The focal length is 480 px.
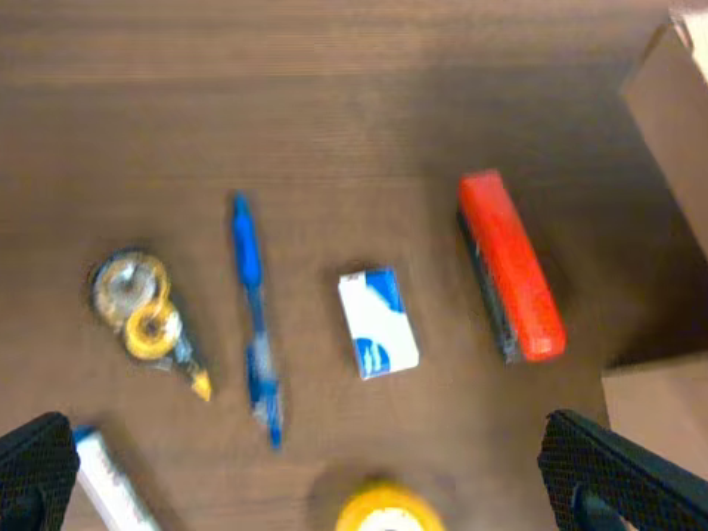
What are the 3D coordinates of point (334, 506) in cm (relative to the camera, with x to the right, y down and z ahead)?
(-1.1, 12.4, 24.4)

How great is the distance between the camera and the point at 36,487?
0.254 feet

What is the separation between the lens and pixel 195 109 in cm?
30.8

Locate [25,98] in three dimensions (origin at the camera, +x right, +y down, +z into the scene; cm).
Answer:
(-22.0, -11.3, 30.2)

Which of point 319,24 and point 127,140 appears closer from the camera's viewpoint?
point 127,140

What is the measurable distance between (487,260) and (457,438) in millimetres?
97

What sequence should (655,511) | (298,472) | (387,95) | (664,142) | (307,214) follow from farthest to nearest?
1. (387,95)
2. (307,214)
3. (298,472)
4. (664,142)
5. (655,511)

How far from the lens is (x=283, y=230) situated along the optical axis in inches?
11.31

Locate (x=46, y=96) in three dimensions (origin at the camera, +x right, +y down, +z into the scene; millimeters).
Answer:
(-206, -114, 304)

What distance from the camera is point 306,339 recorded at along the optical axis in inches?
10.57

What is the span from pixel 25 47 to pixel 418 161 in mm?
282

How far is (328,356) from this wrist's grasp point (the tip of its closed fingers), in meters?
0.173

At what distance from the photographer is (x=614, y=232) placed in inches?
11.85

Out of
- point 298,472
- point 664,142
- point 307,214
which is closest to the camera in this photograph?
point 664,142

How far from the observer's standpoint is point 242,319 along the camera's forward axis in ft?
0.883

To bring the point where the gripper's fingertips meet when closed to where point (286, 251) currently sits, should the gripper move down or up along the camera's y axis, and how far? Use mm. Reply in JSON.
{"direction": "up", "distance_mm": 42}

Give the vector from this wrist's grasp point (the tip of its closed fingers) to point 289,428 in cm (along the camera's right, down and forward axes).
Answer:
(-2.6, 5.3, 15.9)

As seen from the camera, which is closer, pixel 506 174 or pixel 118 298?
pixel 118 298

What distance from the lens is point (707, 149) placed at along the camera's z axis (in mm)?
199

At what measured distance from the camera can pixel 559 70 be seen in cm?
33.5

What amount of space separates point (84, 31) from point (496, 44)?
0.945 ft

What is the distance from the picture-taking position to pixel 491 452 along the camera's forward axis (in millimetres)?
258

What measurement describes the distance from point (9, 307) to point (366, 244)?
0.697 ft

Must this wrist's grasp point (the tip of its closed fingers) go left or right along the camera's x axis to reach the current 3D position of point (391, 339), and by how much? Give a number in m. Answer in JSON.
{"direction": "right", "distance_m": 0.028}

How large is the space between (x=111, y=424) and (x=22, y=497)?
0.195 metres

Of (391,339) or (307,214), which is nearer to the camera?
(391,339)

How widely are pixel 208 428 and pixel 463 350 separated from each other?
0.146m
